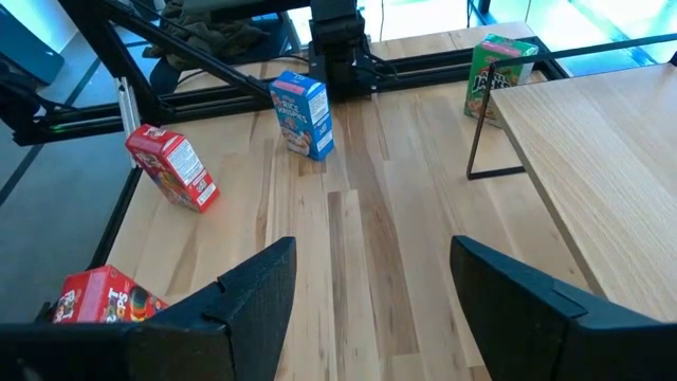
[request] If the robot picked up the blue box at (297, 91), which horizontal direction would it need to carry it to reach the red box at (163, 153)?
[reply] left
[request] Which vertical direction in the image takes the gripper toward the blue box at (297, 91), down or up?
[reply] up
[request] The red box at (163, 153) is the goal: which vertical direction on screen gets the blue box at (297, 91) there?
[reply] down
